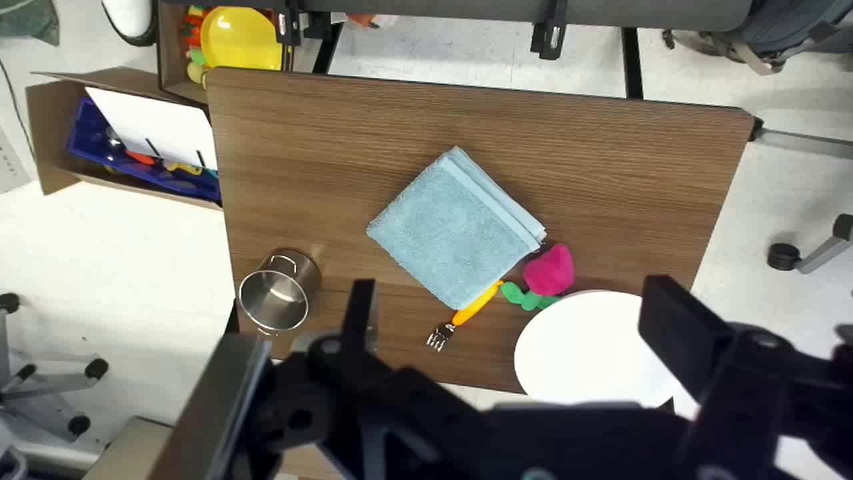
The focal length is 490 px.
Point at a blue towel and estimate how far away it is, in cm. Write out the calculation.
Location: (454, 231)
Edge pixels: (408, 186), (503, 275)
Apparent size = √((503 - 408)² + (275 - 186)²) = 130 px
Actual size ≈ 16.8 cm
Distance = focal length × actual size / apparent size = 490 × 16.8 / 130 = 63.3 cm
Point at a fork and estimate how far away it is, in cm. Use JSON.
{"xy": [440, 337], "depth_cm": 72.3}
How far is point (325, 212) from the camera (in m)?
0.653
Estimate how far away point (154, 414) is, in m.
2.128
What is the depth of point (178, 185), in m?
1.205
